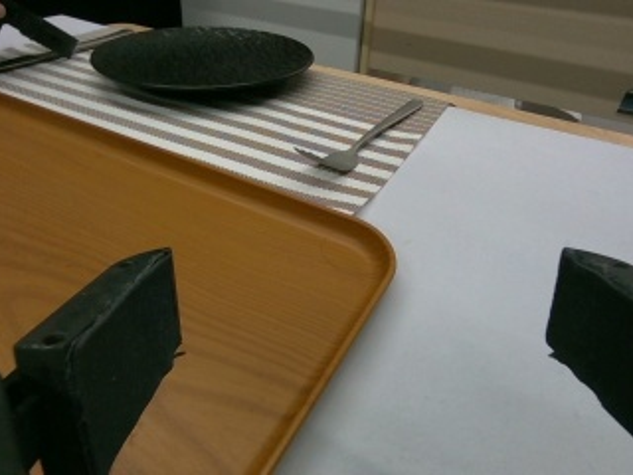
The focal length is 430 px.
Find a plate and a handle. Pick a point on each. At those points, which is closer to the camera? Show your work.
Plate: at (194, 58), depth: about 44.0 cm
Handle: at (410, 107), depth: about 38.7 cm
Comparison: 38.7 < 44.0
Closer to the camera: handle
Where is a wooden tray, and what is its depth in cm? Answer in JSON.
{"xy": [42, 196], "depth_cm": 24.1}
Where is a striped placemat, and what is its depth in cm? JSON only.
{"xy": [238, 131], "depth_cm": 32.9}
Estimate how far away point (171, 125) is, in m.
0.333
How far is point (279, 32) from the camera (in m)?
1.508
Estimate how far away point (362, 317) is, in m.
0.171
